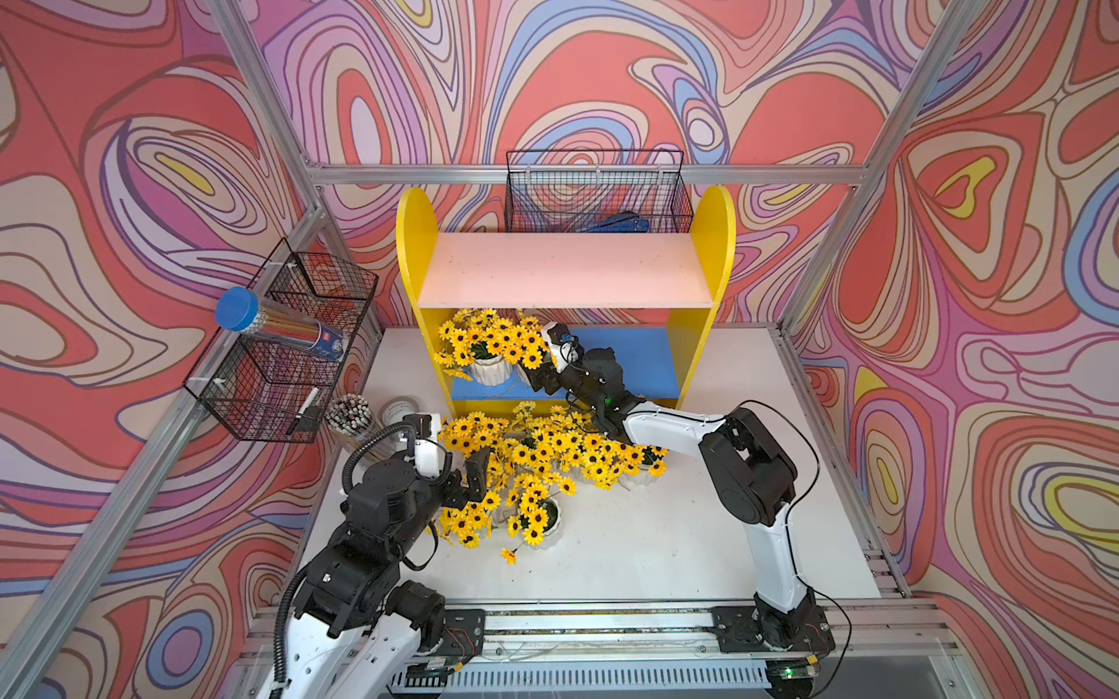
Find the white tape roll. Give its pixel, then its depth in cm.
(393, 409), 102.0 cm
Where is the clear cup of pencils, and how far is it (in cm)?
(351, 418), 81.6 cm
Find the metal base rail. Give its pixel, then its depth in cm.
(534, 649), 73.8 cm
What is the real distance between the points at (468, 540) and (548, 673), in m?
0.254
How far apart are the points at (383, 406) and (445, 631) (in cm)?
50.8
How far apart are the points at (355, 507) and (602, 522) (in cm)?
53.5
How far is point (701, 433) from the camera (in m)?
0.583
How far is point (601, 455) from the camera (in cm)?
81.4
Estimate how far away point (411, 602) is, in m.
0.656
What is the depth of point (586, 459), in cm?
82.1
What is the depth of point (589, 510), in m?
0.892
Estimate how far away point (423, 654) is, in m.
0.717
